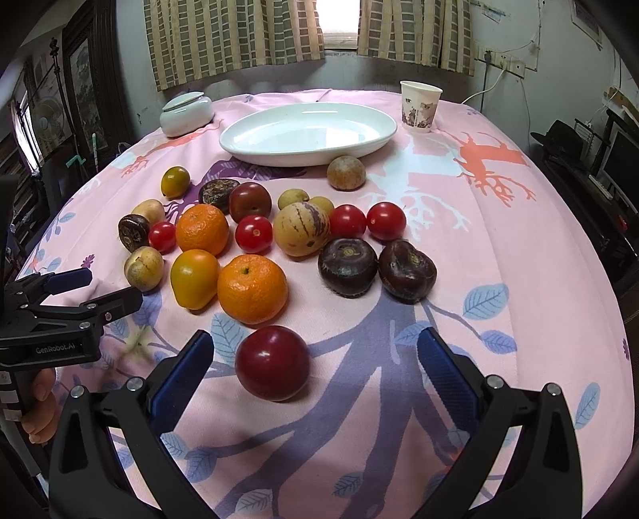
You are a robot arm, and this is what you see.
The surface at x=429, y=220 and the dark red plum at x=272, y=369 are 178 mm apart.
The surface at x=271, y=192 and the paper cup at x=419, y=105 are 280 mm apart.
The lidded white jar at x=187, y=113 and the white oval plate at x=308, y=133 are 312 mm apart.
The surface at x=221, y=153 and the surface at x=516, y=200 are 412 mm apart.
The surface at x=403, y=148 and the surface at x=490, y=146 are 164 mm apart.
